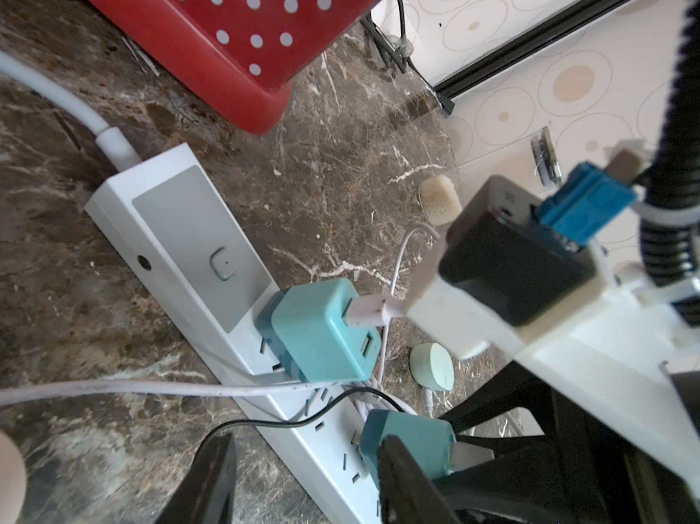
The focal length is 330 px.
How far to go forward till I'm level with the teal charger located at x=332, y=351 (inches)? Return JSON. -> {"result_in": 1.8}
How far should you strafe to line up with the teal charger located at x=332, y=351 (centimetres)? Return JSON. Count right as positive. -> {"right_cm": 1.2}
